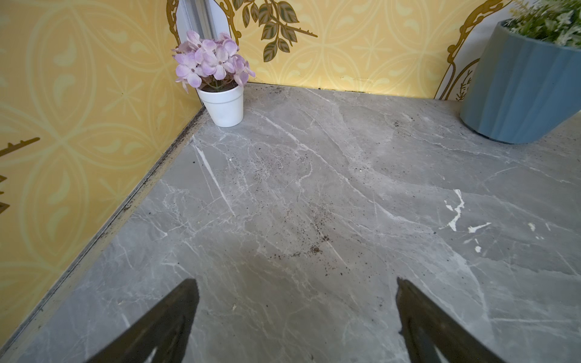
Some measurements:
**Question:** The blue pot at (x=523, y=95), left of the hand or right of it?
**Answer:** right

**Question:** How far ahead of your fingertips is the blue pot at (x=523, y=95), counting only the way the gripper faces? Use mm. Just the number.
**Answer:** 202

